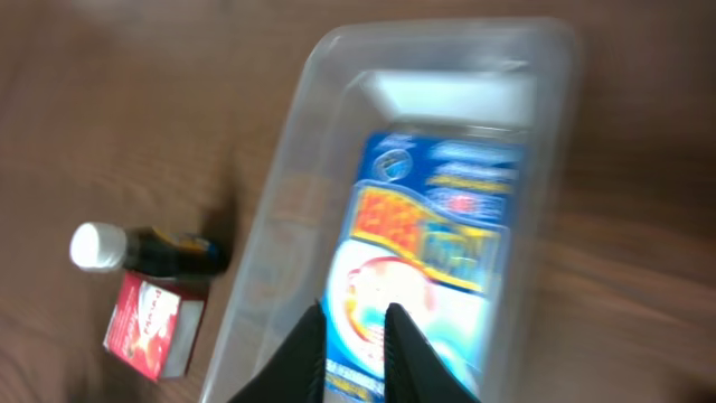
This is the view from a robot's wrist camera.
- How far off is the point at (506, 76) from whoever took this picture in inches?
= 7.5
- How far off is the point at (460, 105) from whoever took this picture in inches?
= 9.1
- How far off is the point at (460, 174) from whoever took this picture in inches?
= 8.0
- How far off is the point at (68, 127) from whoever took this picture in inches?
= 20.8
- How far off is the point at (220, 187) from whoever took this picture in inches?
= 14.2
